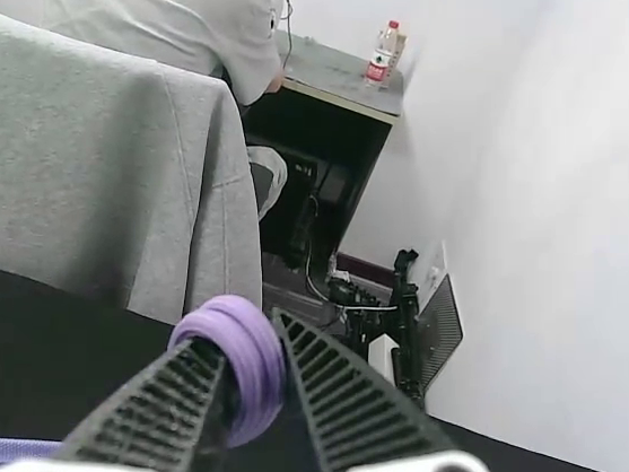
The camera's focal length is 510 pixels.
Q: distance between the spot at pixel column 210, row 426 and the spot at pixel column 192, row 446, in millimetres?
10 millimetres.
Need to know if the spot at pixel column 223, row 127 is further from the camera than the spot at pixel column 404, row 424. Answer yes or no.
Yes.
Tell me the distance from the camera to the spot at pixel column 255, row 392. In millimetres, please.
112 millimetres.
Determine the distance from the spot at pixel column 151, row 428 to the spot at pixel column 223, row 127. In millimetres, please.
577 millimetres.
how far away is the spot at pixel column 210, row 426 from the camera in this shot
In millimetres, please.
98 millimetres.
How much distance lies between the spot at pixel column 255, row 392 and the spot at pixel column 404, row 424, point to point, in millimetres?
36 millimetres.
